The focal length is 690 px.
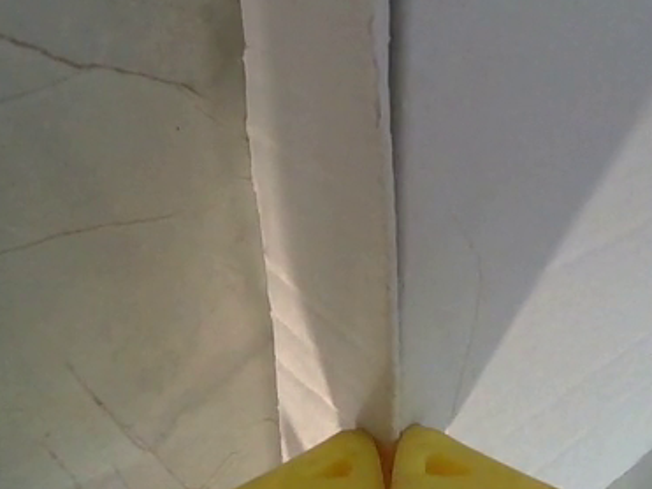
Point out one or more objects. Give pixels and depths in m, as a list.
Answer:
- paper box (619,51): 0.096 m

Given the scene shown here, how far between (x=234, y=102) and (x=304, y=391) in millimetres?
44

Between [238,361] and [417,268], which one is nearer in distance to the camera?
[417,268]

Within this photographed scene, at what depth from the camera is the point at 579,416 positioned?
13.9 cm

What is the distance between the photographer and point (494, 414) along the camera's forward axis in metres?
0.11

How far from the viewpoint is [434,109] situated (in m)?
0.08

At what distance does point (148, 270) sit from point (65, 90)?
26 mm

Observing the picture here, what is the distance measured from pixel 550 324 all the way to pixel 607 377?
0.121 ft

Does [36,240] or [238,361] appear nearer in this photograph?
[36,240]

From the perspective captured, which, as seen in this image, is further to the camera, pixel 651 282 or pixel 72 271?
pixel 651 282

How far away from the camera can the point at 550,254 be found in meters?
0.10

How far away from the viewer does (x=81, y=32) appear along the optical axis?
7.6 cm

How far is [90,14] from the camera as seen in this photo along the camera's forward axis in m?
0.08

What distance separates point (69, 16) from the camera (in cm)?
7.5

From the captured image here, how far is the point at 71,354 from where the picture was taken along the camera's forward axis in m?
0.09

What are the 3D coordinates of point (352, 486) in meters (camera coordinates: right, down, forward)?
(0.003, 0.026, 0.076)

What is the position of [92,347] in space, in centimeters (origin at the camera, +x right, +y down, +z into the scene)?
(-3.0, 1.3, 9.1)

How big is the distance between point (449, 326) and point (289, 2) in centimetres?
4.7
